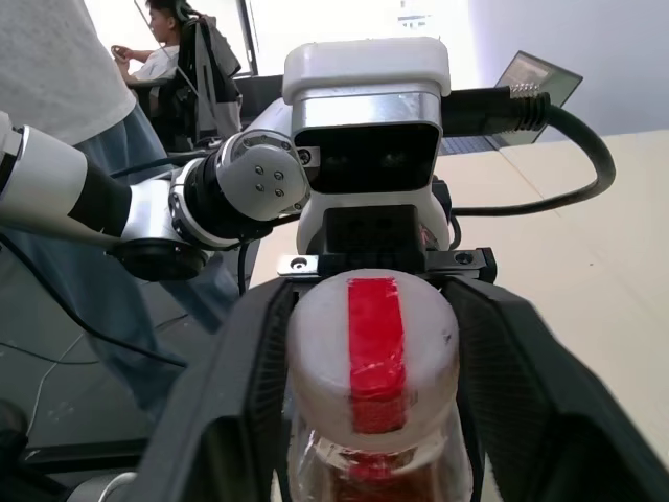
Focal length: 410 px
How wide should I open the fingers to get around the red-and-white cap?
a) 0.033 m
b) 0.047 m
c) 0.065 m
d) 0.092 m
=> a
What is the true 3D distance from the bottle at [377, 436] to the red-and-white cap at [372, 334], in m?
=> 0.020 m.
